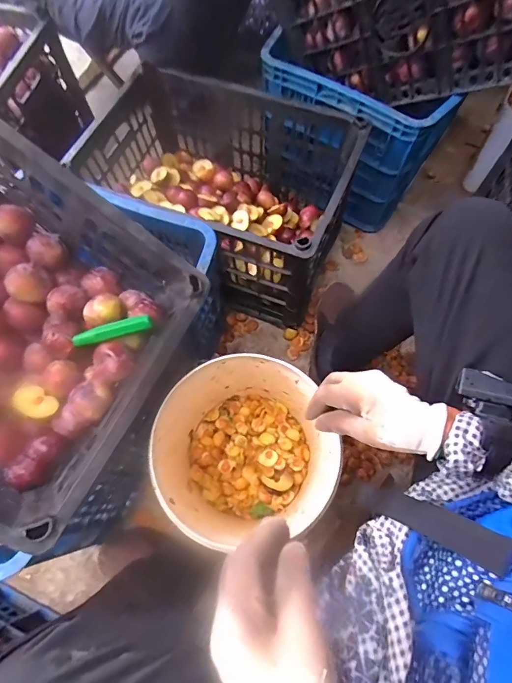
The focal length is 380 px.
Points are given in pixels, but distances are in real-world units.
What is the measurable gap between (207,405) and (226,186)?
1.600 ft

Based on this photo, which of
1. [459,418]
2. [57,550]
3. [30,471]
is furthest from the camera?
[57,550]

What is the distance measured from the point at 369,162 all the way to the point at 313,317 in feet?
1.138

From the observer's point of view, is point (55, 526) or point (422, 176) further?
point (422, 176)

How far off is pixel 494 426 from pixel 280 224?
0.607 metres

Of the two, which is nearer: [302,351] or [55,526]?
[55,526]

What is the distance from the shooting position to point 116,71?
103.2 cm

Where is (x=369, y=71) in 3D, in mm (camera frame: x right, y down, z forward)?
(227, -541, 757)

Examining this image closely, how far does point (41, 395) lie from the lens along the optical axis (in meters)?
0.498

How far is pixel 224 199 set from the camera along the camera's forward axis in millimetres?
807

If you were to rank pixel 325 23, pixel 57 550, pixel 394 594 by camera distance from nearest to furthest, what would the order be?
pixel 394 594
pixel 57 550
pixel 325 23

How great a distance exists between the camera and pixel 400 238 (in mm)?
975

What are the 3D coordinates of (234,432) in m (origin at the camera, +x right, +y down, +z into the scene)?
(-0.043, 0.178, 0.743)

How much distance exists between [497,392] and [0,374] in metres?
0.627

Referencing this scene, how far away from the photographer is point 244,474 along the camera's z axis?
0.689 metres

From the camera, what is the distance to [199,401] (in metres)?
0.746

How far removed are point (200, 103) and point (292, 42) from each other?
22.1cm

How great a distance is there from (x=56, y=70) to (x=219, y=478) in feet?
3.369

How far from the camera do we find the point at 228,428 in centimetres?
74.8

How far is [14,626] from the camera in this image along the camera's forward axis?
22.14 inches

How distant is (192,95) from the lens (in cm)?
79.0

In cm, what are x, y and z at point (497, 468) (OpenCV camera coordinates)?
(22.5, 11.8, 35.1)

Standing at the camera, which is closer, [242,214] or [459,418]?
[459,418]
